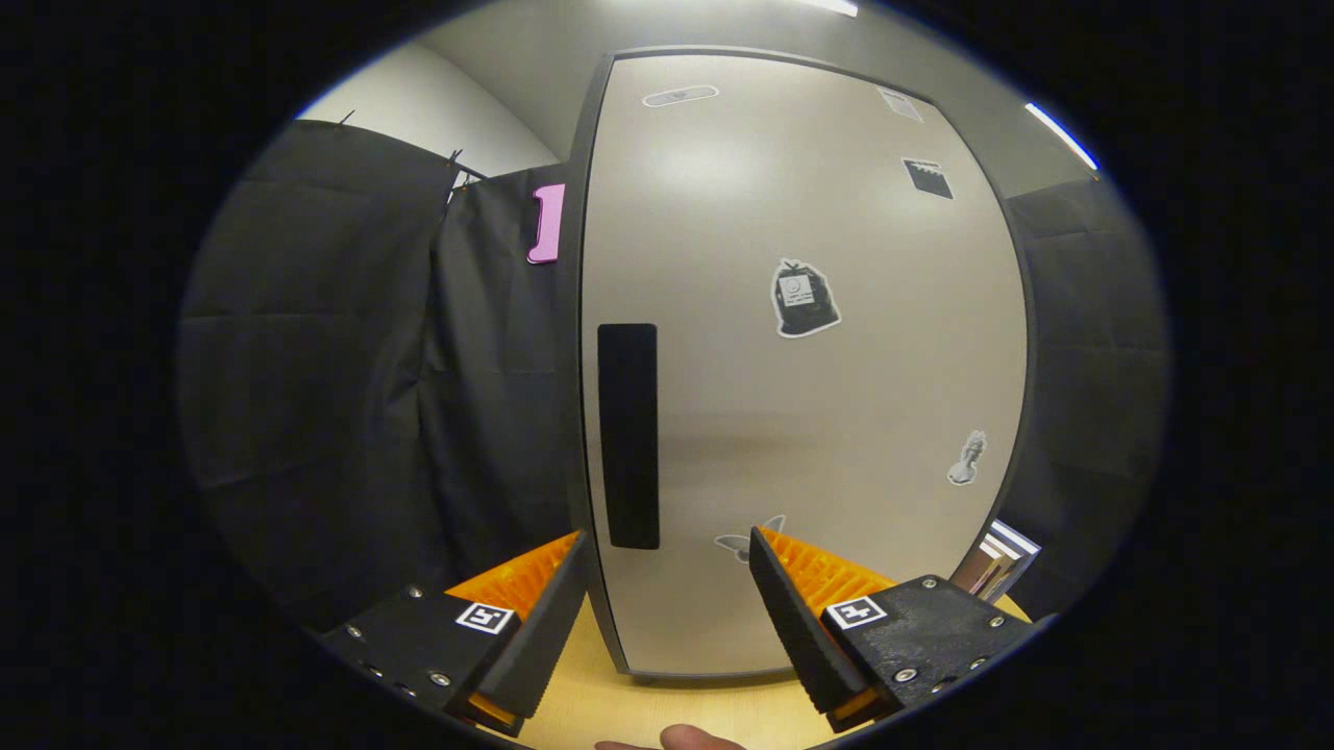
[request] What's the actual width across the long black vertical recessed handle at x=628, y=435? Roughly is fine.
[reply] 3 cm
[request] Range to the long black vertical recessed handle at x=628, y=435? Roughly is fine.
[reply] 20 cm
[request] Distance of the black-bag sticker at x=804, y=300 from the lens? Roughly is fine.
[reply] 18 cm
